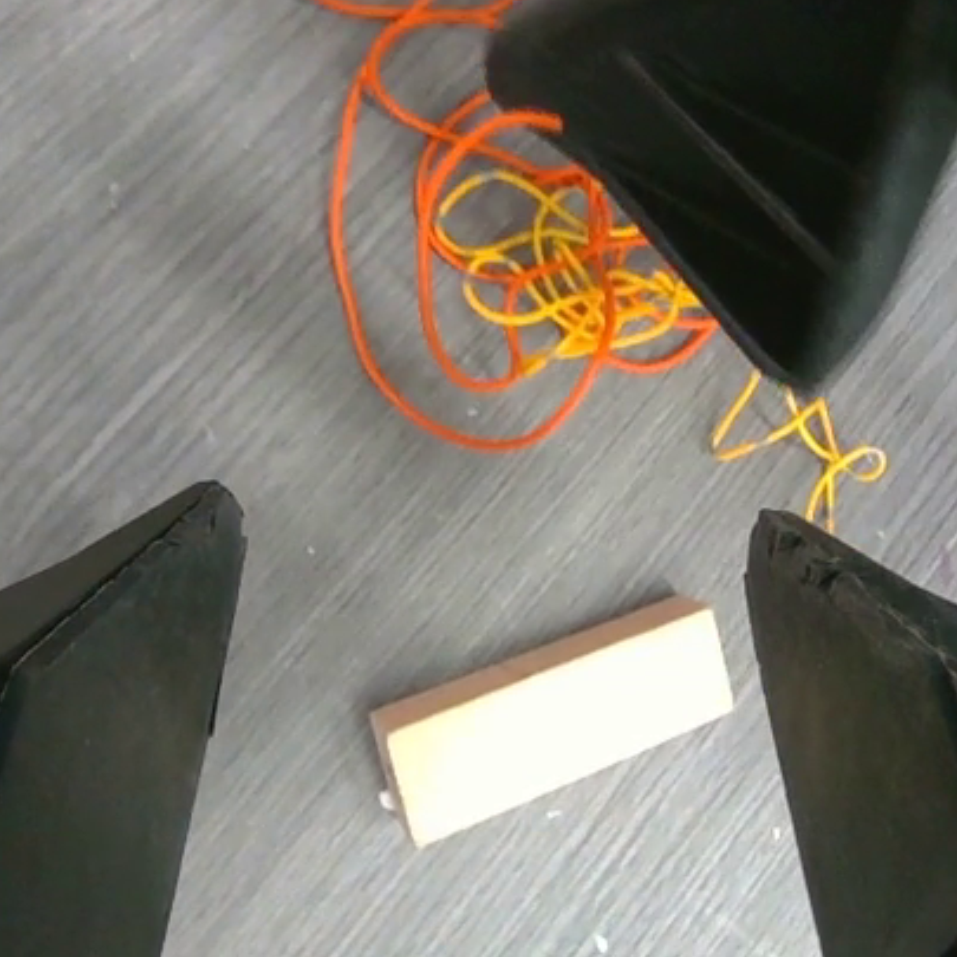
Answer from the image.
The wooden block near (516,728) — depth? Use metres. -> 0.204 metres
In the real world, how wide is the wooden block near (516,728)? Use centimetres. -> 2.7 centimetres
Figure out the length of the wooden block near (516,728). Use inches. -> 2.9 inches
